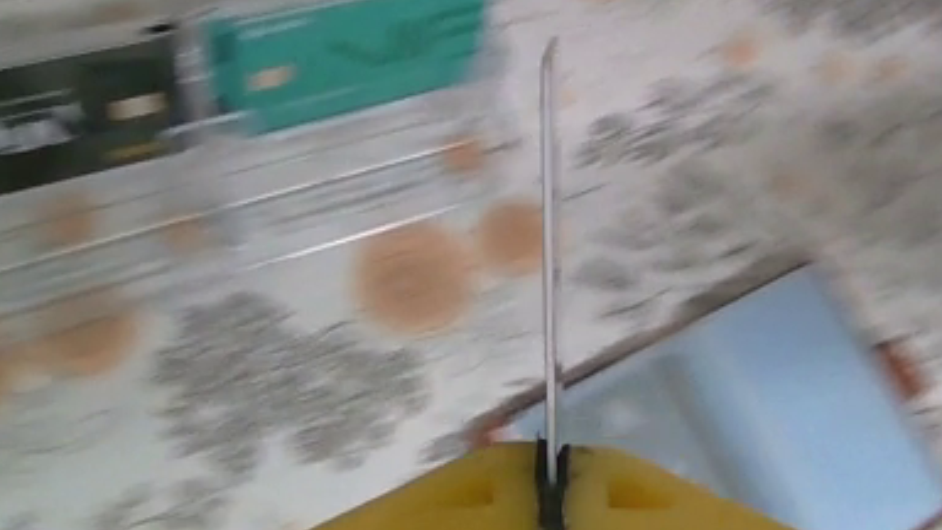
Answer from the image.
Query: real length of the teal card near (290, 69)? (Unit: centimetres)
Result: I'd put the teal card near (290, 69) at 9.1 cm.
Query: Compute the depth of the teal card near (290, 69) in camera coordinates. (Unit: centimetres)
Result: It's 30.0 cm away.
